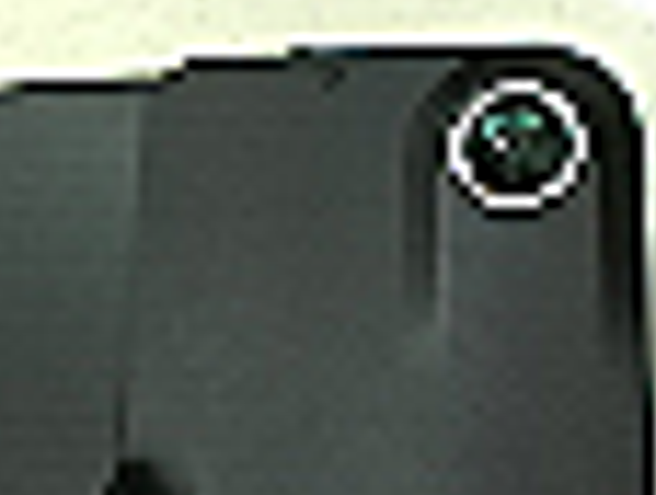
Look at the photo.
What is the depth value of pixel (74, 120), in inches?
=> 20.6 in.
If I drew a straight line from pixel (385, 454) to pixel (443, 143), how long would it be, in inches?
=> 5.3 in.
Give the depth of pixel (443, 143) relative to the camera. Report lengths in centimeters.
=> 45.1 cm.
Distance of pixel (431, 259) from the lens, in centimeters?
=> 44.0 cm.
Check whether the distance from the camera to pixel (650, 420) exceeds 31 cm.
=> Yep.
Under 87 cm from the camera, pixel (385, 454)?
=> Yep.
